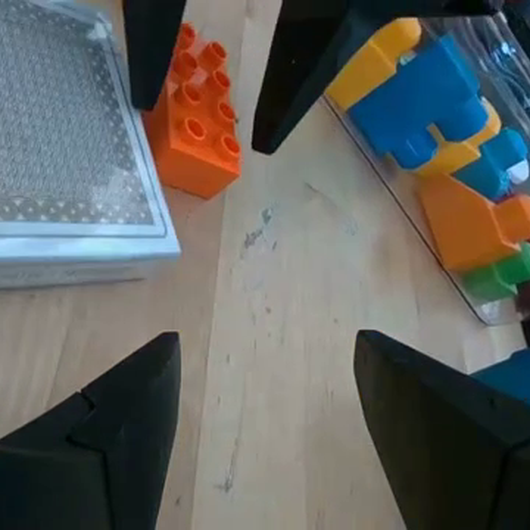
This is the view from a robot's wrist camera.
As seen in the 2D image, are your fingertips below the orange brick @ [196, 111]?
yes

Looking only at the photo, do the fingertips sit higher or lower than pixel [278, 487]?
higher

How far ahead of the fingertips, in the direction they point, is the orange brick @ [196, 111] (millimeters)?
85

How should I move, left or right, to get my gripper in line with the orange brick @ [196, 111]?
left

